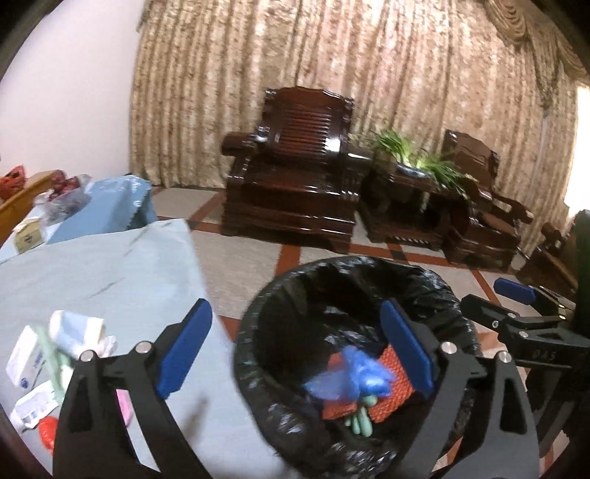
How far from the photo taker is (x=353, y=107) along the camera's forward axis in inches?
58.69

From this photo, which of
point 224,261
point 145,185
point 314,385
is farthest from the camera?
point 224,261

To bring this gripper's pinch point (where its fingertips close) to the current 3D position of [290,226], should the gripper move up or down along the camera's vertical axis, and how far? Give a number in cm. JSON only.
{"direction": "up", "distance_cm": 12.7}

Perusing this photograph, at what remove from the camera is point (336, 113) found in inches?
60.91

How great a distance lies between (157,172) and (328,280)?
7.811 feet

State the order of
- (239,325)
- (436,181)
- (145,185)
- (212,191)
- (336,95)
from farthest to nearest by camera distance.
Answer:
(212,191)
(336,95)
(436,181)
(145,185)
(239,325)

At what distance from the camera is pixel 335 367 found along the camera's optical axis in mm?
310

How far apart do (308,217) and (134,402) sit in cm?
126.6

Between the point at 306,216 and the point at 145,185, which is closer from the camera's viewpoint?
the point at 145,185

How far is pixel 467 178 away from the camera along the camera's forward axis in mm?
1282

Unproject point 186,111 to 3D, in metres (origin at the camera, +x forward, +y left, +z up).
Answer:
(1.721, 1.064, 1.258)

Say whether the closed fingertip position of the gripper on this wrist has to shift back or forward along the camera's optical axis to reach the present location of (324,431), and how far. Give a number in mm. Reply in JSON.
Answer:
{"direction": "forward", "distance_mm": 20}

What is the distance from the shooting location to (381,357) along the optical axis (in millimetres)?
320

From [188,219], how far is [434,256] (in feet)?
6.104

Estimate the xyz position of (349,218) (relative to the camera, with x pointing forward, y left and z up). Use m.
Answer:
(1.283, -0.303, 0.138)

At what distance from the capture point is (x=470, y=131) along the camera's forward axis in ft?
5.049

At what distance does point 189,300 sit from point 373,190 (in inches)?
62.85

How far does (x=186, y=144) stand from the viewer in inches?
74.61

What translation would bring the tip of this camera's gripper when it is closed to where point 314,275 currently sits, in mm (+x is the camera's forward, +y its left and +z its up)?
(238, -29, -20)

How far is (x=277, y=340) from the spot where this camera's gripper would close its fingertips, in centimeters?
19.5

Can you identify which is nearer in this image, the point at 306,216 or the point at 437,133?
the point at 306,216

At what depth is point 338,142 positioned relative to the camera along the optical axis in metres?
1.617

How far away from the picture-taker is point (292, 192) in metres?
1.233

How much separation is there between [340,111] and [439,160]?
94.1 centimetres

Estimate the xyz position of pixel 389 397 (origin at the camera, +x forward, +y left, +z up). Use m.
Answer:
(0.251, -0.135, -0.225)

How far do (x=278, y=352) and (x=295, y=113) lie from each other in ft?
5.675

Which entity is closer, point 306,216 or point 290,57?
point 306,216
